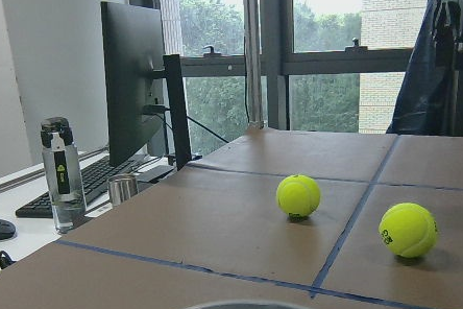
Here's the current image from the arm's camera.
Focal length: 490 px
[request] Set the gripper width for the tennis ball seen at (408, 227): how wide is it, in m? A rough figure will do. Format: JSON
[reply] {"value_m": 0.07}
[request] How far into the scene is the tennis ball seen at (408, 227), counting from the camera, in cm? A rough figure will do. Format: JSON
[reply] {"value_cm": 59}
